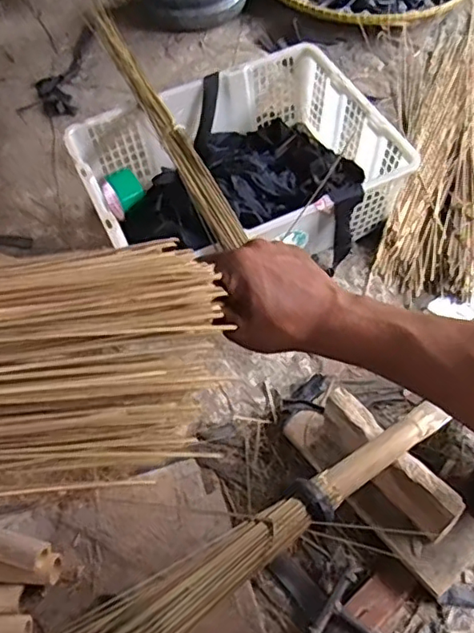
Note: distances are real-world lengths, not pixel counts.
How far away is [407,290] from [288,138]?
36.5 cm

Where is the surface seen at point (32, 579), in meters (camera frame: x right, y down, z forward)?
(-0.245, 0.314, 0.729)

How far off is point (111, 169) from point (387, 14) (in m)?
0.657

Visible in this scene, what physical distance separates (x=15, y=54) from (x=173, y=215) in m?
0.686

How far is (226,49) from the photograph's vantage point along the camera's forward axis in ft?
4.017

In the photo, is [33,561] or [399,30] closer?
[33,561]

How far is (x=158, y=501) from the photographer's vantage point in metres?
0.774

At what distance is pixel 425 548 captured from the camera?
695 mm

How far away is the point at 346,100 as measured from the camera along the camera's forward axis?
0.956m

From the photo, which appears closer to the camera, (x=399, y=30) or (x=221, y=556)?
(x=221, y=556)

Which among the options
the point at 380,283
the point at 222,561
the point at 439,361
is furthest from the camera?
the point at 380,283

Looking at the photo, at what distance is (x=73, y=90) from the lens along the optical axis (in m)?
1.226

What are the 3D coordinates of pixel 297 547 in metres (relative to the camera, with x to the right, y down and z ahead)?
(0.075, 0.284, 0.741)

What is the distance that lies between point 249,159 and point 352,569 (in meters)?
0.628

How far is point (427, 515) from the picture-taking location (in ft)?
2.205

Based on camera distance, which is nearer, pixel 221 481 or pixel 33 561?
pixel 33 561

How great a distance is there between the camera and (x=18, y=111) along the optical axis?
3.974 feet

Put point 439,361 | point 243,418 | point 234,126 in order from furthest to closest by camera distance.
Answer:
point 234,126, point 243,418, point 439,361

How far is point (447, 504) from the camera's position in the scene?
632mm

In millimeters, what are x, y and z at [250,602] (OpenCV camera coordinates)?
(16, 336, 714)

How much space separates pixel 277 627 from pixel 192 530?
0.148 metres

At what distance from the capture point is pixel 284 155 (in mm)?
1030

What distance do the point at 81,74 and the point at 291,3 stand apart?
471mm
